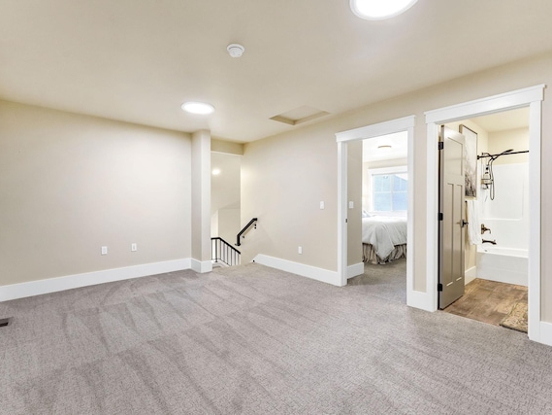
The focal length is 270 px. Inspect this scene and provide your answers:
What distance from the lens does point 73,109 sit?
3.62m

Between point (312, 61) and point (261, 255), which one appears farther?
point (261, 255)

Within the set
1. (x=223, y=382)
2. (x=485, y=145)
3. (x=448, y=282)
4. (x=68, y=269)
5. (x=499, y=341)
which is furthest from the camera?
(x=485, y=145)

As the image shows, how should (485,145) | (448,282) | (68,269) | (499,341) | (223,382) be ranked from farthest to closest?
(485,145) → (68,269) → (448,282) → (499,341) → (223,382)

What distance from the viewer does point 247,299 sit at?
11.0 ft

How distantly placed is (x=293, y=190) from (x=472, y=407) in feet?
11.6

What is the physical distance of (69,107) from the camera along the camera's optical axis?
3547 millimetres

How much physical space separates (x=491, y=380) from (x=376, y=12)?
252cm

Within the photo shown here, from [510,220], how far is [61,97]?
6752 mm

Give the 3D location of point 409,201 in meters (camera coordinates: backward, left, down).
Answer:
(-3.10, -1.53, -0.07)

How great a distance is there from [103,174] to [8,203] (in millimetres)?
1072

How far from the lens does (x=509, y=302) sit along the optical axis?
10.5 feet

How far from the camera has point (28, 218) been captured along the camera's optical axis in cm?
350

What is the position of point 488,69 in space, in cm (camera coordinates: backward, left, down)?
(-249, -196, -127)

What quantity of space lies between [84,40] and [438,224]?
362 cm

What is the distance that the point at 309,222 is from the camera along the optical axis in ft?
14.4

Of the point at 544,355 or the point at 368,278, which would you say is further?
the point at 368,278

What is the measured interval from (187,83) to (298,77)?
1126 millimetres

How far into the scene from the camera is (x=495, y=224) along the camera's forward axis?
4681 millimetres

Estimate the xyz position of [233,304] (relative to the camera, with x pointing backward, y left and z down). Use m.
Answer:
(-3.20, 0.49, 1.13)

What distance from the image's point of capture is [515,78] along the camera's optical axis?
7.72 feet

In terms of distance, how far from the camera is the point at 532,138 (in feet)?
7.48

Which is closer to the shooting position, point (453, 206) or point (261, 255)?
point (453, 206)
